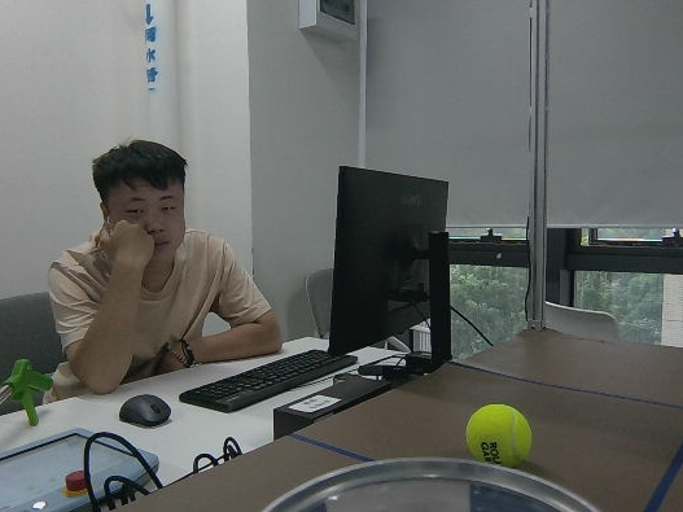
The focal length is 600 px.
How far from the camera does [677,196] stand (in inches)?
84.83

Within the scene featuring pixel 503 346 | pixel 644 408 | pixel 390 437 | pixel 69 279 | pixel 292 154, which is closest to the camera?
pixel 390 437

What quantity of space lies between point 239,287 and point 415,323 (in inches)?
20.43

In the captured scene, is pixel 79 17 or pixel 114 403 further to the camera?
pixel 79 17

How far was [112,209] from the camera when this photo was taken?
1273mm

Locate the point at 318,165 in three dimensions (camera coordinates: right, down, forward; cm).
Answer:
(-10.3, -40.3, 268.9)

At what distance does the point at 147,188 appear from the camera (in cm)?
124.8

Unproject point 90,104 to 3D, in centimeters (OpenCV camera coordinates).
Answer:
(-103.4, -62.4, 252.1)

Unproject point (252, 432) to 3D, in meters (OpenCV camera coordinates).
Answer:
(-0.154, 0.304, 1.032)

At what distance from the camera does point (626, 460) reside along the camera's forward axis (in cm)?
64.8

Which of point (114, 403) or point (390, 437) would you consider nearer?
point (390, 437)

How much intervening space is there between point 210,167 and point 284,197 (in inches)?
12.73

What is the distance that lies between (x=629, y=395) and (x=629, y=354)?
0.876 feet

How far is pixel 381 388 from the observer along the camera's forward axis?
3.459 feet

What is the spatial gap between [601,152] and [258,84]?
136.1cm

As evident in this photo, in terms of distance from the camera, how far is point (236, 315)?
1.561 metres

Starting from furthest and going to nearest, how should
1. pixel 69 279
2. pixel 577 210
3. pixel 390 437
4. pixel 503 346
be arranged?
1. pixel 577 210
2. pixel 69 279
3. pixel 503 346
4. pixel 390 437

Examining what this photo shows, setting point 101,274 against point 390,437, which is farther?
point 101,274

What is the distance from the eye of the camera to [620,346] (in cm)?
116.7

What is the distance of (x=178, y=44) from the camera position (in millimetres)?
2534

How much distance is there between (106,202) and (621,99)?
73.99 inches

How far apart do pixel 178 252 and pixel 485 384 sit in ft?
2.709

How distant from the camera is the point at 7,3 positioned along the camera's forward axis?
2.284 meters
